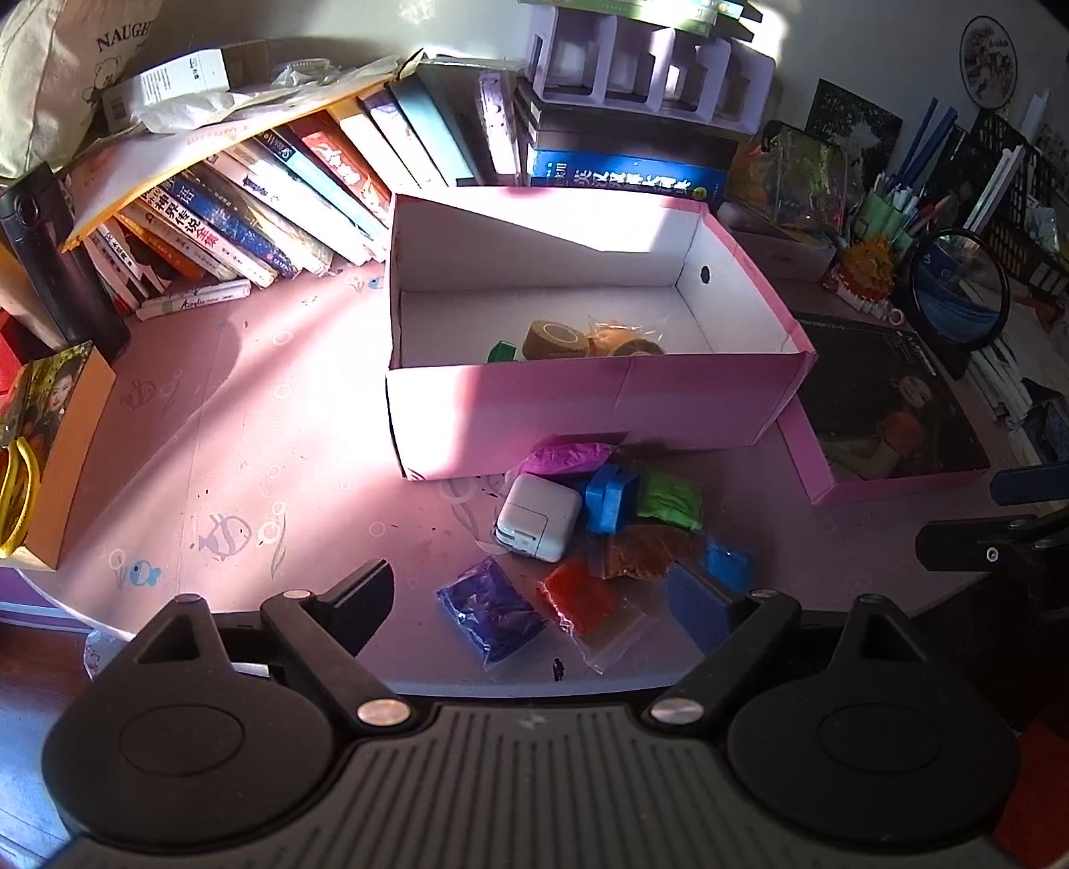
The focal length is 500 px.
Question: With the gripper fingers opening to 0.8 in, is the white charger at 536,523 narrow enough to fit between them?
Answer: nope

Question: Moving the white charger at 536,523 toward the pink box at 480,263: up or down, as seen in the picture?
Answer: up

